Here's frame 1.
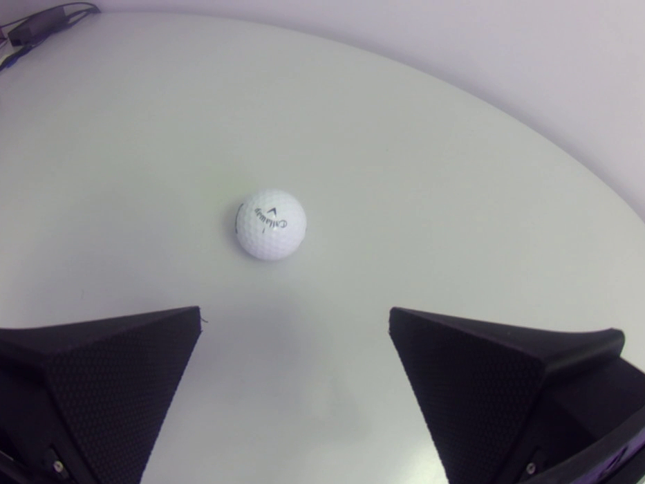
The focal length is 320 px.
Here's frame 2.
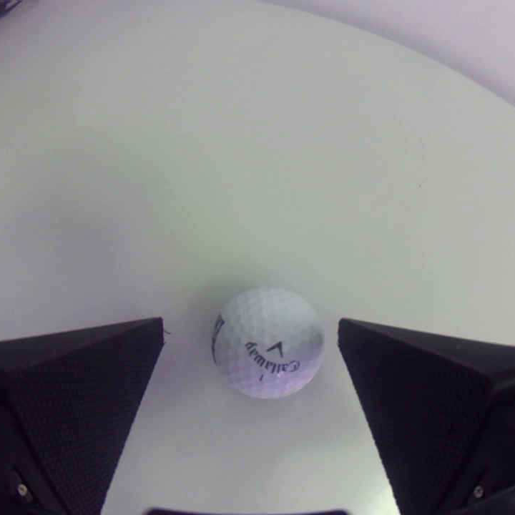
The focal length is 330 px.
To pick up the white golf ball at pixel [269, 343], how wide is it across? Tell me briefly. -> Somewhere near 0.038 m.
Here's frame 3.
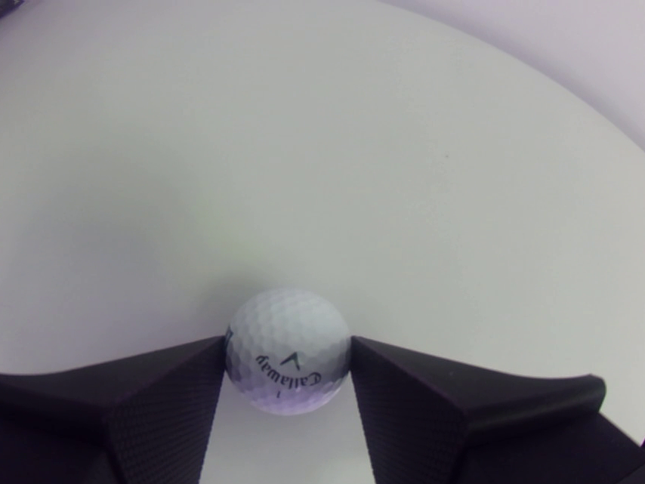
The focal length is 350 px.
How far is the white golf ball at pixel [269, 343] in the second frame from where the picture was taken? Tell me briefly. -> 0.098 m.
